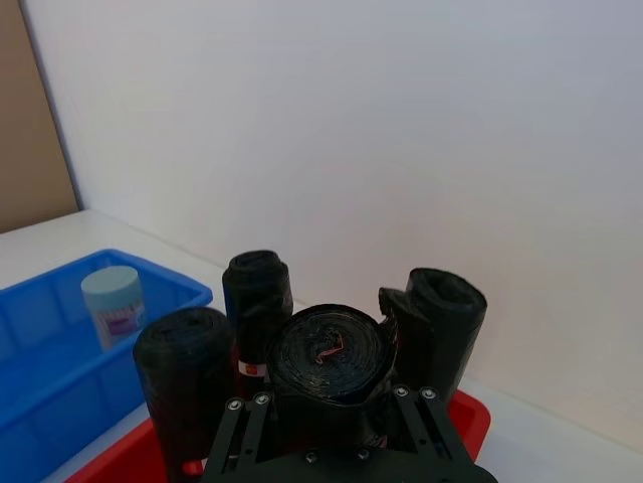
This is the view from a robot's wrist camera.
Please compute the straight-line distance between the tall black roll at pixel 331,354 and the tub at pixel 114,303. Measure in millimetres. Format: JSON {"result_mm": 298}
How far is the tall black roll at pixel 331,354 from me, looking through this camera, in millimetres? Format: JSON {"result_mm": 131}
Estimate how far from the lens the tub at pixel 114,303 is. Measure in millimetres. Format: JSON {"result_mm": 359}
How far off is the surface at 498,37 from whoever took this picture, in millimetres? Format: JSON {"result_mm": 259}
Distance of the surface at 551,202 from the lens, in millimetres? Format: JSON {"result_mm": 275}
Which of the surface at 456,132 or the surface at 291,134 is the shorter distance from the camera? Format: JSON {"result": "surface at 456,132"}
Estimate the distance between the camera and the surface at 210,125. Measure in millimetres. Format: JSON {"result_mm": 465}
